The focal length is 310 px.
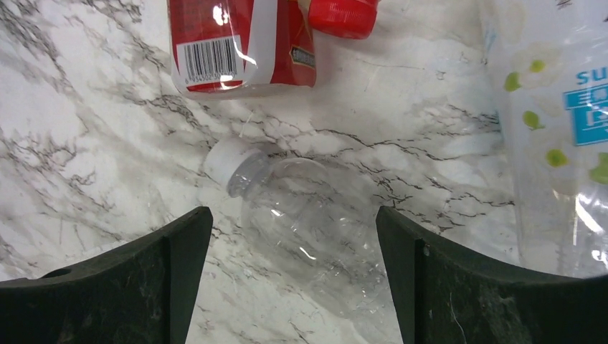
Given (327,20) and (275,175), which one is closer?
(327,20)

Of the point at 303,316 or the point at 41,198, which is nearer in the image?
the point at 303,316

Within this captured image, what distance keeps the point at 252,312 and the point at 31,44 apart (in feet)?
0.928

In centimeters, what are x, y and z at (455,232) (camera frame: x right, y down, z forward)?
(9.0, 3.5, 18.7)

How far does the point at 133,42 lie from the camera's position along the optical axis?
22.3cm

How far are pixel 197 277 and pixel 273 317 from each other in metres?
0.131

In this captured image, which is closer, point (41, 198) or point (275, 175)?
point (275, 175)

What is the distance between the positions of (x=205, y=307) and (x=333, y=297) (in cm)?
11.4

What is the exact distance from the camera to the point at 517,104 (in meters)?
0.123

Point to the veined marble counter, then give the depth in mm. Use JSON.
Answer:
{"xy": [86, 143], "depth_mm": 259}

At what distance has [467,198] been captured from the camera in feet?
0.591

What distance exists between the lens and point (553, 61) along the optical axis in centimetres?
10.8

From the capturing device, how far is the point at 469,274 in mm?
68

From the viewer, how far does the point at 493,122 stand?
16.7cm

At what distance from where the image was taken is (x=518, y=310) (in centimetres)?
5.3

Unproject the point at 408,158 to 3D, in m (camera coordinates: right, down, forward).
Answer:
(0.061, -0.009, 0.185)

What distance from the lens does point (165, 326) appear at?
0.101 metres
